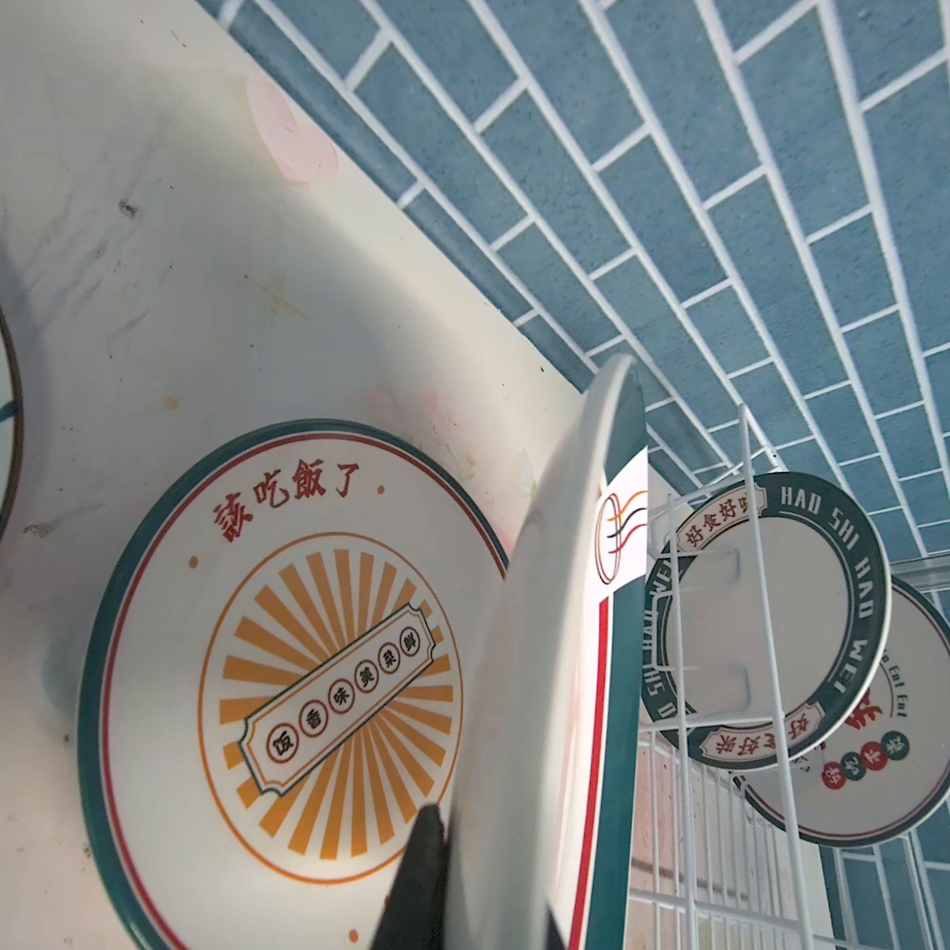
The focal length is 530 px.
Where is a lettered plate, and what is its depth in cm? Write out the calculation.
Location: (826, 562)
Edge pixels: (759, 769), (773, 472)
Size in pixels = √((773 − 759)² + (769 − 472)²) = 297 px
True size ≈ 17.5 cm
Distance from the camera = focal length × true size / size in pixels = 530 × 17.5 / 297 = 31.2 cm
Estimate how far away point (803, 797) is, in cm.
40.8
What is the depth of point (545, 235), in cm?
36.6
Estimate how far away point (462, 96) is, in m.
0.299
